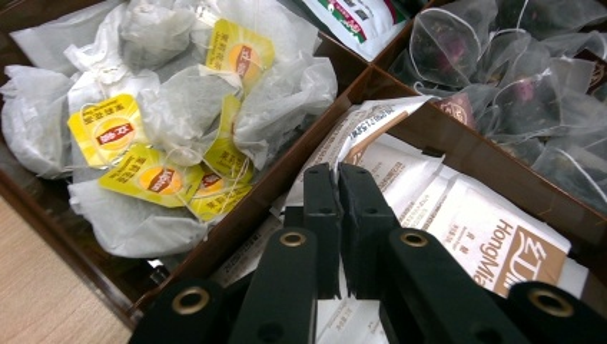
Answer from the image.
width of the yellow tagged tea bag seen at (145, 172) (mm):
31
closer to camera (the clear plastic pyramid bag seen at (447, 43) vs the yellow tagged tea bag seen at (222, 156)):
yellow tagged tea bag
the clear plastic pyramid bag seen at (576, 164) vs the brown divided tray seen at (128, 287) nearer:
brown divided tray
